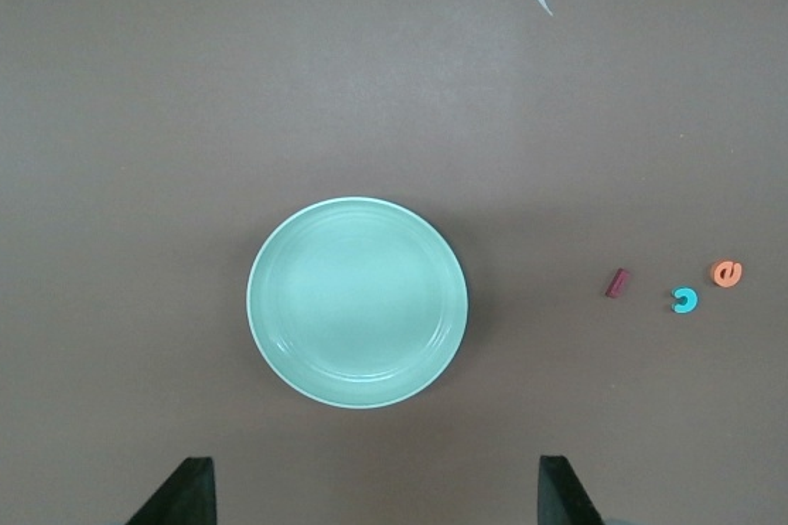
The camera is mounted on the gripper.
**Question:** Estimate how far from the lens the green plate at pixel <357, 297> is.
**Answer:** 51.0 cm

**Question:** Which way is the green plate at pixel <357, 297> from the gripper, left or right?
**Answer:** left

